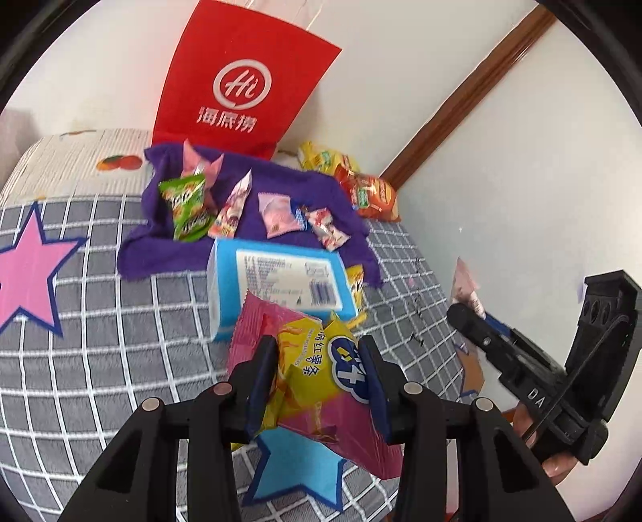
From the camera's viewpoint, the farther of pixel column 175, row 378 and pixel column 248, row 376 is pixel column 175, row 378.
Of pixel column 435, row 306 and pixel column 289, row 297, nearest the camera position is pixel column 289, row 297.
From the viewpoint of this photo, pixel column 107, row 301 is 18.0 centimeters away.
